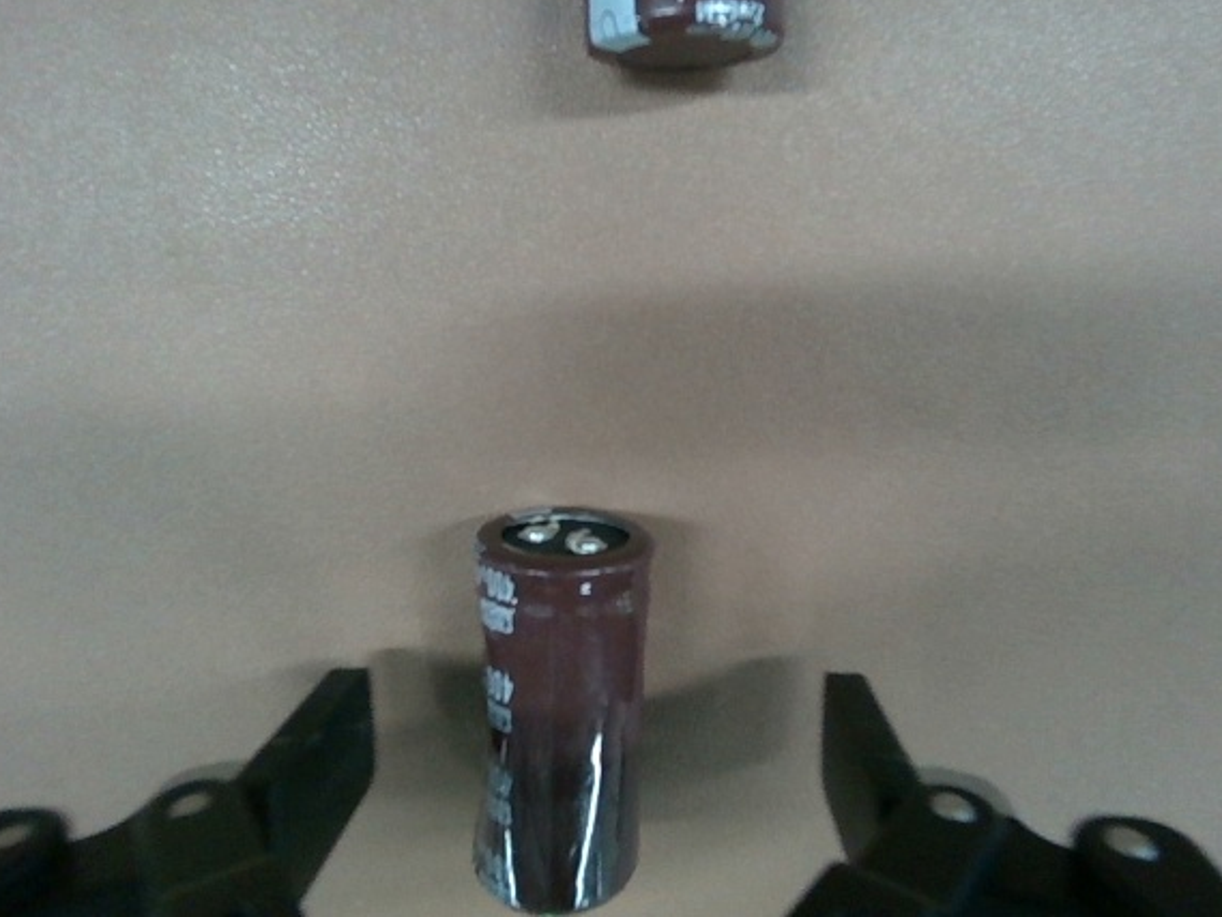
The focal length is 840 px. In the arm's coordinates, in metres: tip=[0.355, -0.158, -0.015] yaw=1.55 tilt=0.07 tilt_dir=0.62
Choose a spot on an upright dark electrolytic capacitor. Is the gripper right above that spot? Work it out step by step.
Upright dark electrolytic capacitor: at (561, 703)
Spot straight below the gripper: (596, 725)
Error right in the image ≈ -0.004 m
Error up in the image ≈ 0.022 m
Image right, in the arm's axes = (cos(yaw), sin(yaw)) = (cos(1.55), sin(1.55)) = (0.021, 1.000)
Image up, in the arm's axes = (-sin(yaw), cos(yaw)) = (-1.000, 0.021)
Move = error right × image right + error up × image up = -0.004 × (0.021, 1.000) + 0.022 × (-1.000, 0.021) = (-0.022, -0.004) m
Target = tip + move = (0.355, -0.158) + (-0.022, -0.004) = (0.333, -0.162) m
Distance to move = √((-0.022)² + (-0.004)²) = 0.022 m
Lined up (within 0.02 m)? 0.022 ≥ 0.02, so no
